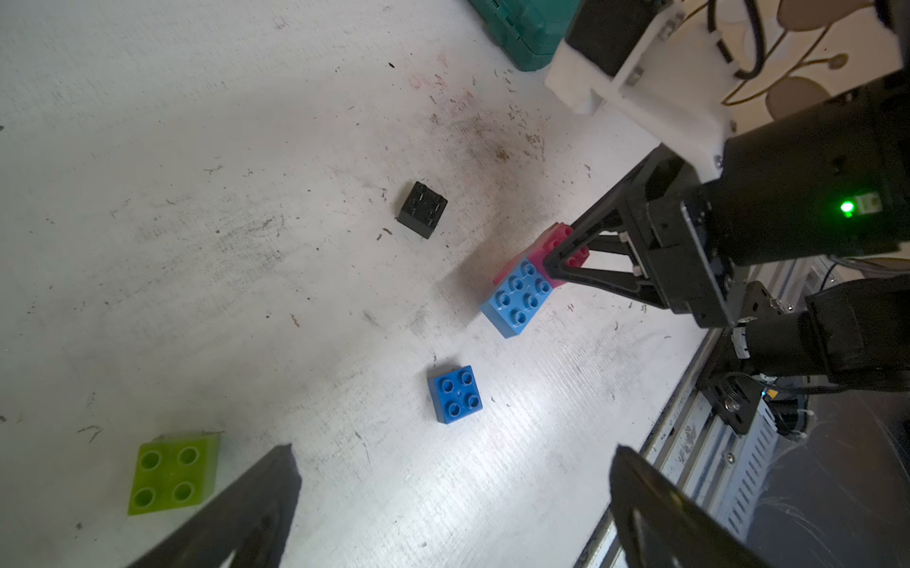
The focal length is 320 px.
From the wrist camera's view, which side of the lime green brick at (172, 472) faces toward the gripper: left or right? right
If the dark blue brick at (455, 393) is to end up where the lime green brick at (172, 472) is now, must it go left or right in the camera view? left
